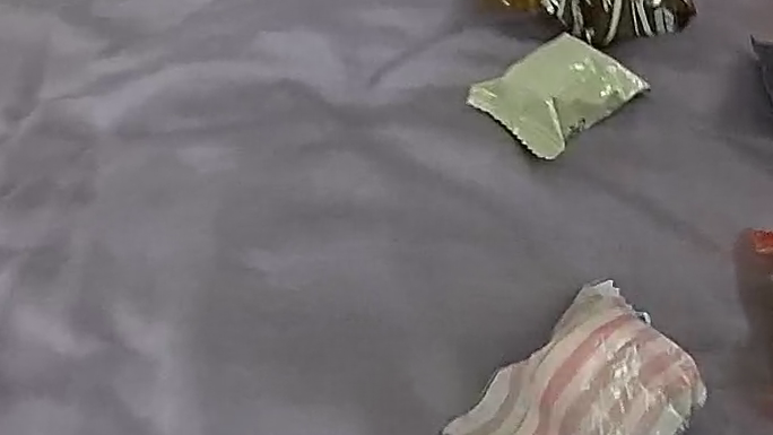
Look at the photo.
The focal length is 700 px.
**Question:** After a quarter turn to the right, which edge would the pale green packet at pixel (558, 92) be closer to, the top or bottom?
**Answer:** bottom

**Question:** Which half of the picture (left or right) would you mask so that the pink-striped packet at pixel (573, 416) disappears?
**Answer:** right

